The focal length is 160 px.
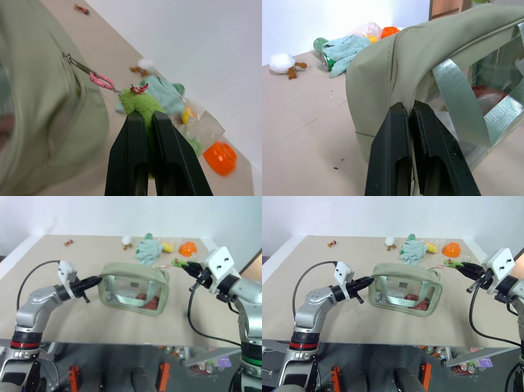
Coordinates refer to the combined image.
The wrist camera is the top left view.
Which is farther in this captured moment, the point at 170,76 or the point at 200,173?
the point at 170,76

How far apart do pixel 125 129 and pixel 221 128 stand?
102 millimetres

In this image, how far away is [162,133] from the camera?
0.230 feet

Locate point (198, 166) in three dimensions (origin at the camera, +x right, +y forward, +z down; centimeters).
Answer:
(2.6, 6.1, 2.6)

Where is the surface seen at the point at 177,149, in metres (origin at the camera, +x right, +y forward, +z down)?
(0.019, 0.064, 0.021)

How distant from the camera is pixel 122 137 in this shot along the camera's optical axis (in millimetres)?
71

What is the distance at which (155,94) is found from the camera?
0.448 metres

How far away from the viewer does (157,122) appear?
0.077m

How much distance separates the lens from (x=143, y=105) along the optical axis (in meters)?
0.093

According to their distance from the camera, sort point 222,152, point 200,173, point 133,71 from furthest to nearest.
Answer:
1. point 133,71
2. point 222,152
3. point 200,173

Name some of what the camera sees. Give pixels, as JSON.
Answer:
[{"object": "pink ring", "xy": [101, 81]}]

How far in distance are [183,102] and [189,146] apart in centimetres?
42.8

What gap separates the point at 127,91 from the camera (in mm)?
111

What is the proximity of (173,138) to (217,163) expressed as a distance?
18.07 inches

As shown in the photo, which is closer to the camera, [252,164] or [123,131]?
[123,131]

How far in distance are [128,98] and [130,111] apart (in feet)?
0.037

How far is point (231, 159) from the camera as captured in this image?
0.443 meters

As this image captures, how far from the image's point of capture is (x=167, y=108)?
440 millimetres
